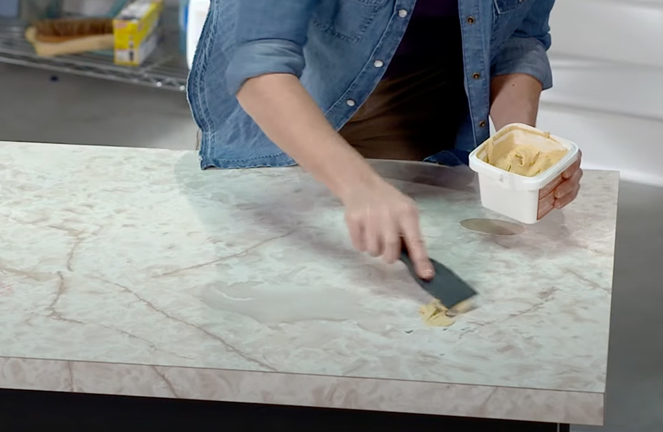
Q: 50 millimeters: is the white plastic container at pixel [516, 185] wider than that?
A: Yes
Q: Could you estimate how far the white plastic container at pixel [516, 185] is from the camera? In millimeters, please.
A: ~1707 millimeters
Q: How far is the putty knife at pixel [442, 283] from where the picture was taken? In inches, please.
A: ~64.0 inches
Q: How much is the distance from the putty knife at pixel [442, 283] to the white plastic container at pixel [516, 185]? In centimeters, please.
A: ~16.3 centimeters
